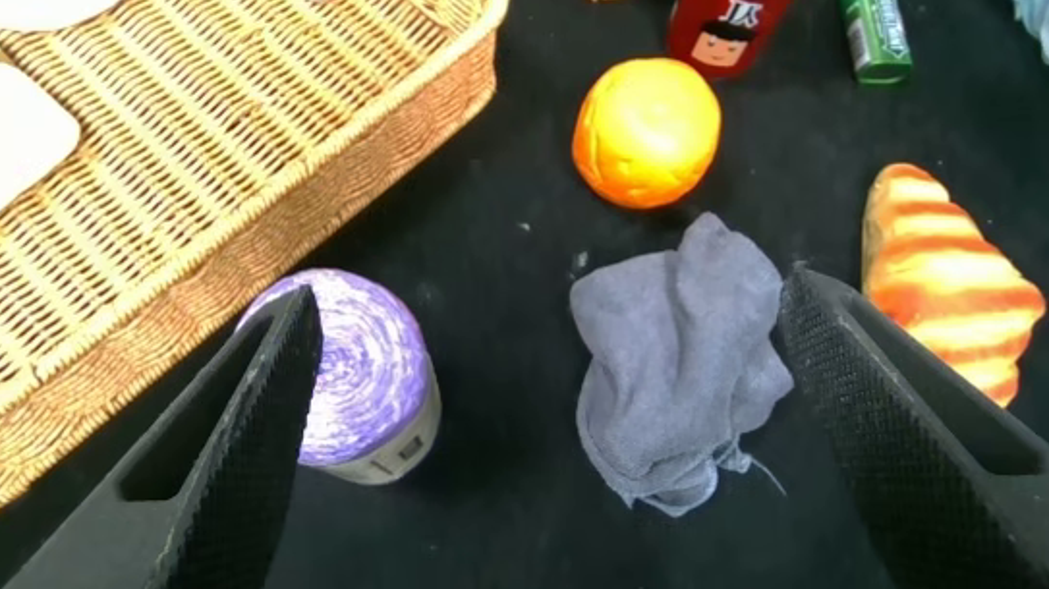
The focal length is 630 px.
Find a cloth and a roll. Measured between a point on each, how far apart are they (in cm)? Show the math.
Cloth: at (684, 367), depth: about 25.8 cm
Roll: at (354, 367), depth: about 19.2 cm
Offset in the image plane: about 12.1 cm
Depth offset = 25.8 - 19.2 = 6.6 cm
Straight-line distance = sqrt(offset in the image plane^2 + depth offset^2) = sqrt(12.1^2 + 6.6^2) = 13.8 cm
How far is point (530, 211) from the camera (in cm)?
33.6
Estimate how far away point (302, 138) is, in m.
0.33
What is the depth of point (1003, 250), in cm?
35.6
